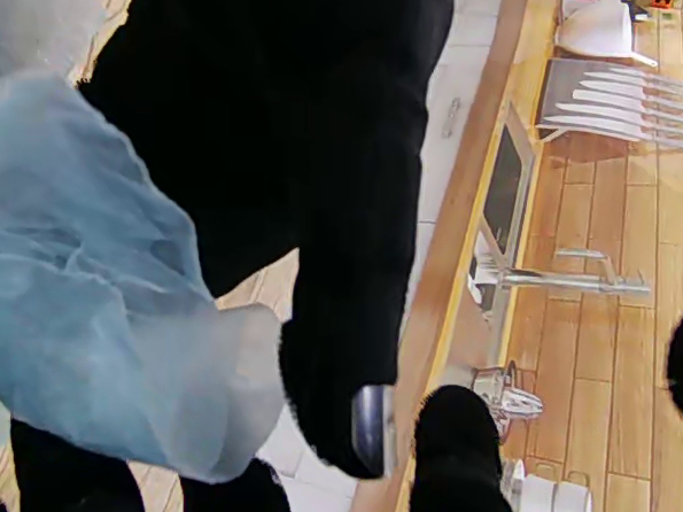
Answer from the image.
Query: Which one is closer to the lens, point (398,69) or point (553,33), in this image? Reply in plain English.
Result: Between point (398,69) and point (553,33), the one that comes first in depth is point (398,69).
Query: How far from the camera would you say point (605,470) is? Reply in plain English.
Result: From the viewpoint of this photo, point (605,470) is 513 mm away.
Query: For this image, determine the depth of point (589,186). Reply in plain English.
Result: The z-distance from the camera to point (589,186) is 721 mm.
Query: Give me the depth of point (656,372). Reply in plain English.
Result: The estimated depth of point (656,372) from the camera is 561 mm.
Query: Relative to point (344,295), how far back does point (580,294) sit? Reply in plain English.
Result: The front-to-back separation from point (344,295) back to point (580,294) is 518 mm.
